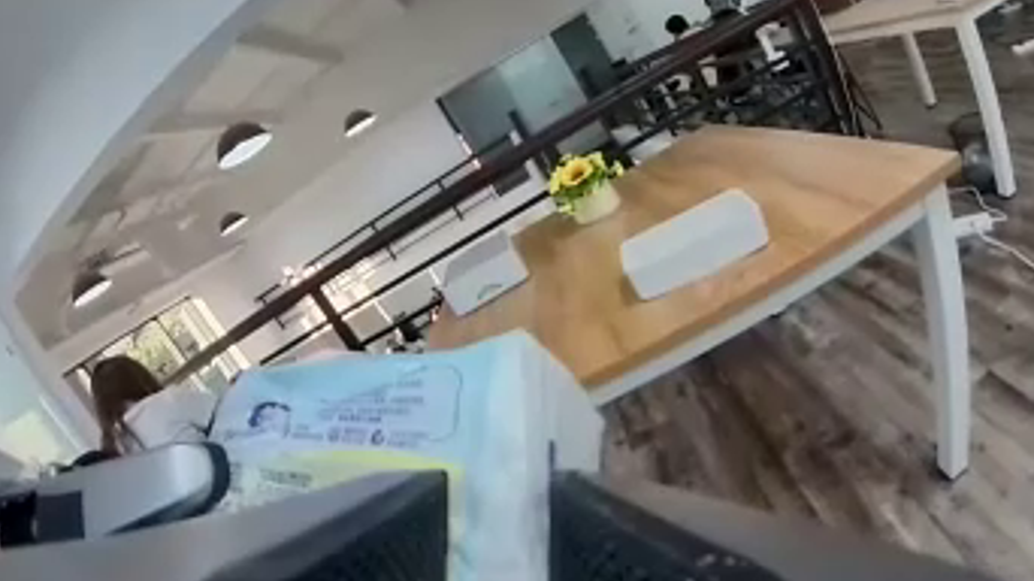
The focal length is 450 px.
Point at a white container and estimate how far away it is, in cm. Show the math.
Pixel: (715, 231)
Edge pixels: (627, 276), (757, 213)
Apparent span = √((757 − 627)² + (276 − 213)²) = 144 px
Physical span ≈ 21.3 cm
Distance = focal length × physical span ÷ apparent span = 450 × 21.3 ÷ 144 = 66.6 cm
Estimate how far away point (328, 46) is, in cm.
582.9
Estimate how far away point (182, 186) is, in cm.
558.6
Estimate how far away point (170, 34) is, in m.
1.735
